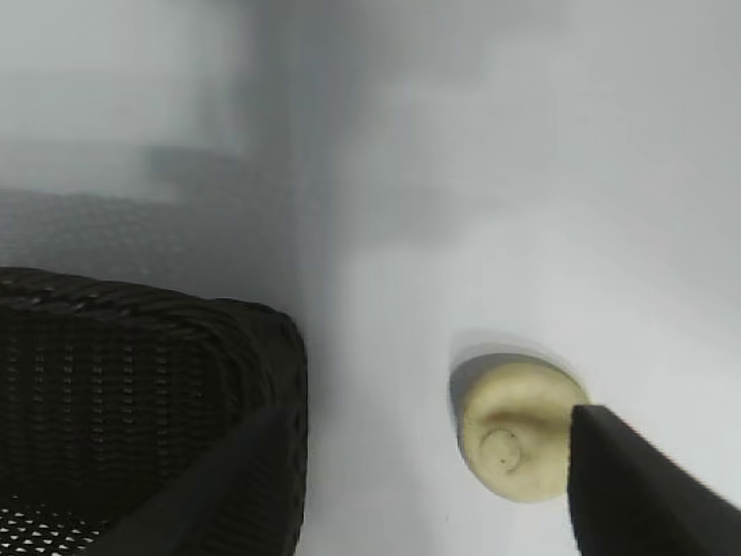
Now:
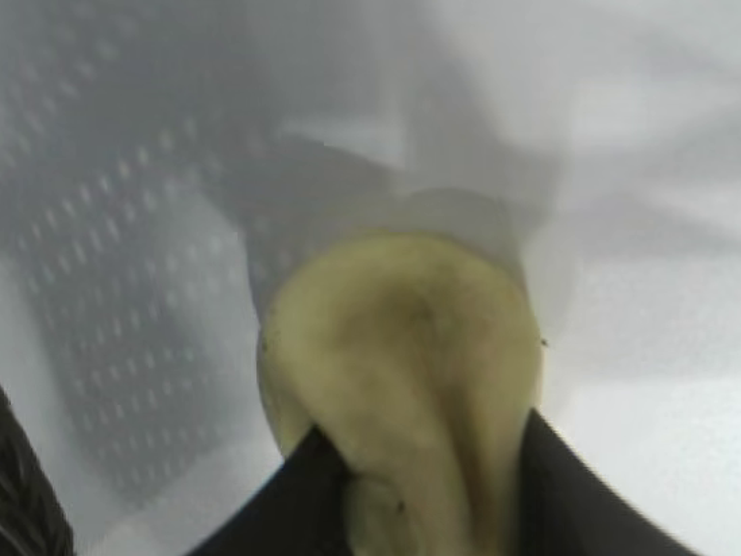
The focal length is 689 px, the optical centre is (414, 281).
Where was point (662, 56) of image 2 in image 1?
[632, 315]
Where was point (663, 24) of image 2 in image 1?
[633, 305]
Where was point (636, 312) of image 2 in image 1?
[618, 410]
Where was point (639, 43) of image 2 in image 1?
[625, 310]
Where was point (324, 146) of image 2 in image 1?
[503, 327]
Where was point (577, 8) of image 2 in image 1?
[604, 295]
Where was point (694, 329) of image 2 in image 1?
[640, 420]
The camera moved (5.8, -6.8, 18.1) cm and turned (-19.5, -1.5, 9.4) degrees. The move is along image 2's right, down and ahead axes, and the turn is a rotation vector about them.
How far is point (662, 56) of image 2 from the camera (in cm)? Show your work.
Match in image 1: (632, 315)
Lens distortion: small
Corrected for the turn = (632, 315) rotated by (19.5, 1.5, -9.4) degrees = (647, 34)
Disparity in y = 34 − 56 = -22 px
Pixels from centre = 34 − 281 = -247 px
Depth = (focal length × move down − pixels from centre × move ahead) ÷ disparity = (689 × (-6.8) − (-247) × 18.1) ÷ (-22) = (-4685.2 − (-4470.7)) ÷ (-22) = -214.5 ÷ (-22) = 9.8 cm
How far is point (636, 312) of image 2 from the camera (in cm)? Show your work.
Match in image 1: (618, 410)
Lens distortion: small
Corrected for the turn = (618, 410) rotated by (19.5, 1.5, -9.4) degrees = (638, 137)
Disparity in y = 137 − 312 = -175 px
Pixels from centre = 137 − 281 = -144 px
Depth = (focal length × move down − pixels from centre × move ahead) ÷ disparity = (689 × (-6.8) − (-144) × 18.1) ÷ (-175) = (-4685.2 − (-2606.4)) ÷ (-175) = -2078.8 ÷ (-175) = 11.9 cm
